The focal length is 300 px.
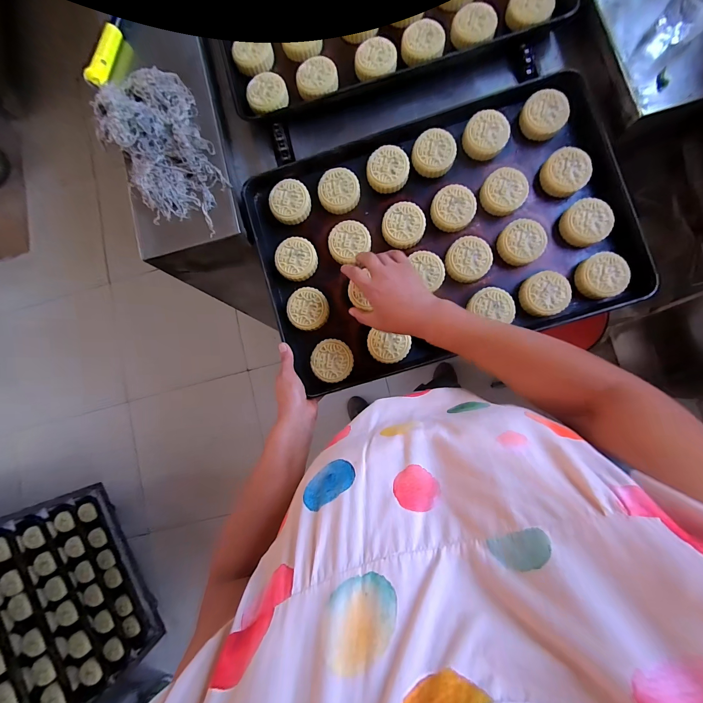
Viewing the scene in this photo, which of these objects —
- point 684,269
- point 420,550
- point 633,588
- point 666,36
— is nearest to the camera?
point 633,588

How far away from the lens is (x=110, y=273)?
1555 millimetres

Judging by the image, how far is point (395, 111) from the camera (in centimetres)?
55.9

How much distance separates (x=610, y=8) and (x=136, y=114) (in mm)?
753

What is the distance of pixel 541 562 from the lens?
0.168m

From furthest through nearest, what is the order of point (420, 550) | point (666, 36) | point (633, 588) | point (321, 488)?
1. point (666, 36)
2. point (321, 488)
3. point (420, 550)
4. point (633, 588)

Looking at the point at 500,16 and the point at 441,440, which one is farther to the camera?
the point at 500,16

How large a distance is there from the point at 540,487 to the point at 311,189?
54.4 centimetres

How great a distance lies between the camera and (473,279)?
1.640 ft

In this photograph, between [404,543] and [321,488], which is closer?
[404,543]

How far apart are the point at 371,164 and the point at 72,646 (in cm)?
160.7

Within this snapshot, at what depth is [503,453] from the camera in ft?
0.752

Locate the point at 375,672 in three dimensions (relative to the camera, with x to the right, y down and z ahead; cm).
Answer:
(1.2, 15.8, 14.9)

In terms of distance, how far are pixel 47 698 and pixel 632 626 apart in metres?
1.480

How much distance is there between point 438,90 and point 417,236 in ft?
0.982

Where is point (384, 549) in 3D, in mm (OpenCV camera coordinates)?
(22, 130, 199)

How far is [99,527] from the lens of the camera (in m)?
1.195

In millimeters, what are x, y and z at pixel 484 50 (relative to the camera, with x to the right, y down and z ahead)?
(239, -540, 545)

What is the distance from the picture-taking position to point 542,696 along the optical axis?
0.435 ft

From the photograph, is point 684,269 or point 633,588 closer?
point 633,588

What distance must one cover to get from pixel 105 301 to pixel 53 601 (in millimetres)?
1249

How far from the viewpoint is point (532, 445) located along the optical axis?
229mm

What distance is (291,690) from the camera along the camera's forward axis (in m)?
0.151
